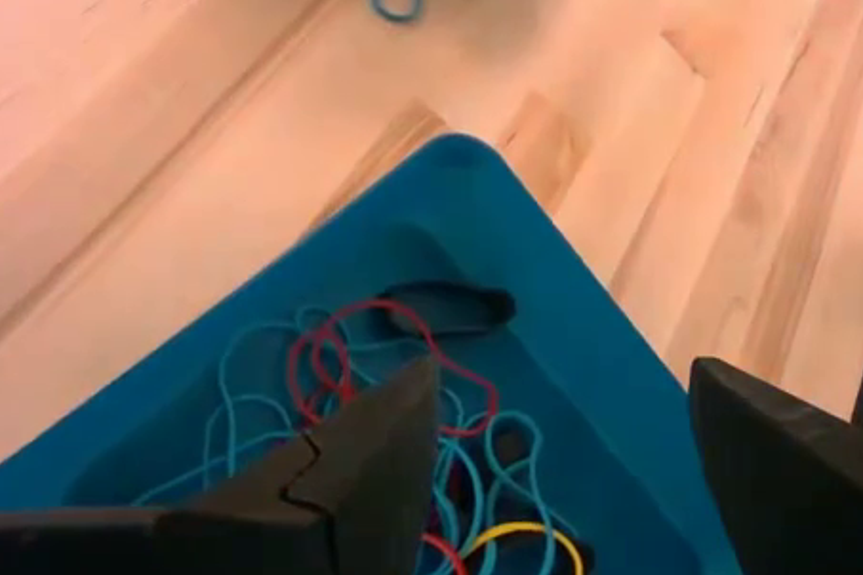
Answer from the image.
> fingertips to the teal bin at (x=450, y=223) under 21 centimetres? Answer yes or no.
yes
